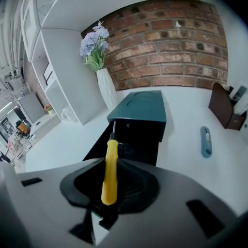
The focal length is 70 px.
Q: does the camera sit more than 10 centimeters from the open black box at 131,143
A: Yes.
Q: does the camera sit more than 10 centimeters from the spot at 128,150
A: Yes.
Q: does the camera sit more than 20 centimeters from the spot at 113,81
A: Yes.
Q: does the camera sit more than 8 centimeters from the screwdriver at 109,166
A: Yes.
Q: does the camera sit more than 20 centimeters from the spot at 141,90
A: Yes.
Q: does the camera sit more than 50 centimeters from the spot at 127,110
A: No.
